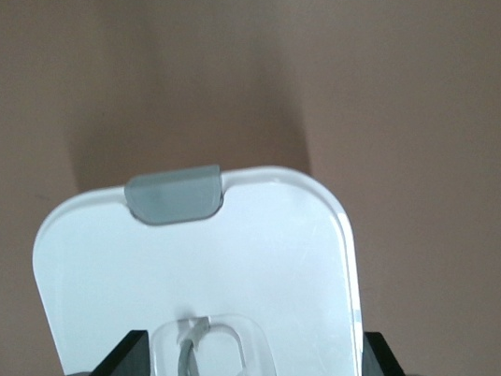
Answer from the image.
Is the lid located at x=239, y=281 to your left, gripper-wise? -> yes
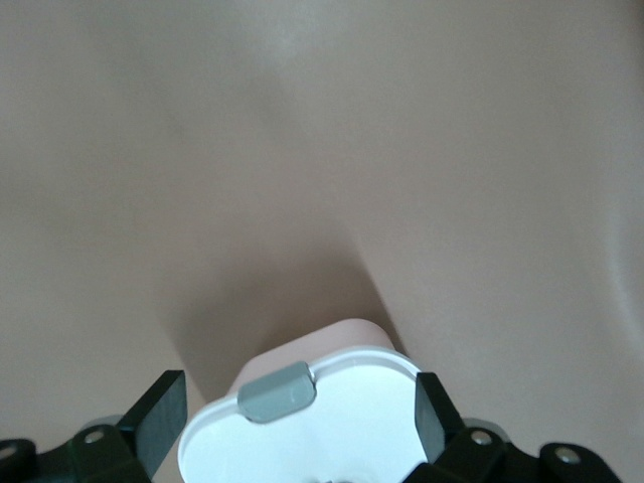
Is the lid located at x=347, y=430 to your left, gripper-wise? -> no
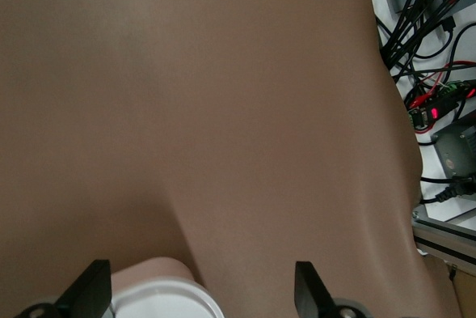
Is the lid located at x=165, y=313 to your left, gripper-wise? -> yes
